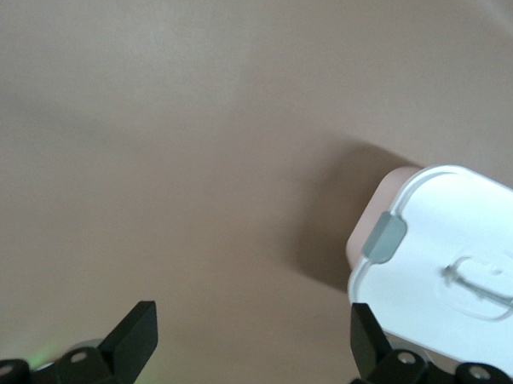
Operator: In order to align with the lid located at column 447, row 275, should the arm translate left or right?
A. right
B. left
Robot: A
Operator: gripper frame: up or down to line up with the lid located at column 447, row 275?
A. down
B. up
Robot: A
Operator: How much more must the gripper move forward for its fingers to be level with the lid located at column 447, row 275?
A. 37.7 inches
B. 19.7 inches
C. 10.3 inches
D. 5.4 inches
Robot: C
